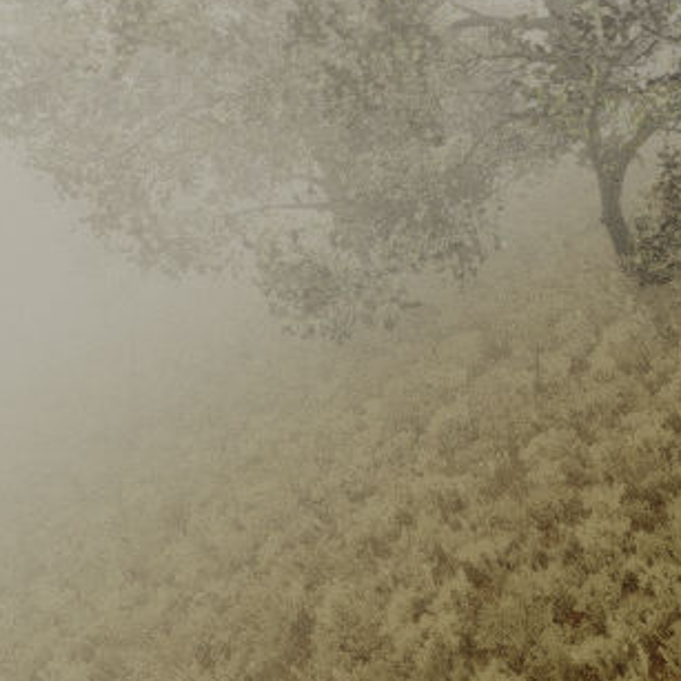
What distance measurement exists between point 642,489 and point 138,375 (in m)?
20.4

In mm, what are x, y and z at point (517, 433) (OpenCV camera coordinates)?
(2607, 1320, 10130)

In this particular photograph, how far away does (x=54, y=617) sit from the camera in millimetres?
12579

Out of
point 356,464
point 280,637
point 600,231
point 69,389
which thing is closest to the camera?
point 280,637

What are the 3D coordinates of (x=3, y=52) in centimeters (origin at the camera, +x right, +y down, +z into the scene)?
(-727, -646, 1659)

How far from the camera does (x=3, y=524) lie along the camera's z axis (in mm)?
17767

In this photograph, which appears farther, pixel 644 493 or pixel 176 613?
pixel 176 613

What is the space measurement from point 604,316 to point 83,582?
999 centimetres

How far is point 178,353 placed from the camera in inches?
1073

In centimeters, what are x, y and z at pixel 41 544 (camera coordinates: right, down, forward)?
(-555, 381, 1531)

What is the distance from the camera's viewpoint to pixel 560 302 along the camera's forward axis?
13633 mm

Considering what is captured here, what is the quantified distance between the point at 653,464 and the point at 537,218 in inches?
612

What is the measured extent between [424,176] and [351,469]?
739 cm

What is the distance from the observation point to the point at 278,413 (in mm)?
16246

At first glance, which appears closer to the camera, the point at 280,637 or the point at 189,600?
the point at 280,637

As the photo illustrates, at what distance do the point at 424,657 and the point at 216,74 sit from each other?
17119mm

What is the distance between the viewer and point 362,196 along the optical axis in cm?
1646

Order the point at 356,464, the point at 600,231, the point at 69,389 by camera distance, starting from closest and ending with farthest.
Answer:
the point at 356,464 → the point at 600,231 → the point at 69,389

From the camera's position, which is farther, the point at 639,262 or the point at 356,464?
the point at 356,464

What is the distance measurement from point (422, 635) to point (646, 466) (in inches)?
126

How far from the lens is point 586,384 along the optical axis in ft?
32.8

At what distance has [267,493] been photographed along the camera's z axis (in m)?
12.4

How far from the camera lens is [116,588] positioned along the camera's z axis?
11908mm
